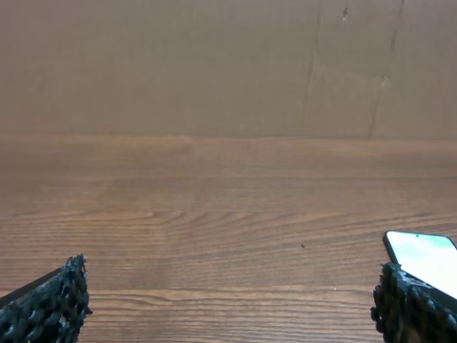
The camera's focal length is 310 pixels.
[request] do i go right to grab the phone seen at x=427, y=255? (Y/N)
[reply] Y
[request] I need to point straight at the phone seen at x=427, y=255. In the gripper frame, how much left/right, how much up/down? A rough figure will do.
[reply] It's 8 in right and 6 in down.
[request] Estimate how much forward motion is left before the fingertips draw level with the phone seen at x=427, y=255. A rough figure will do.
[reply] About 7 in, forward only.
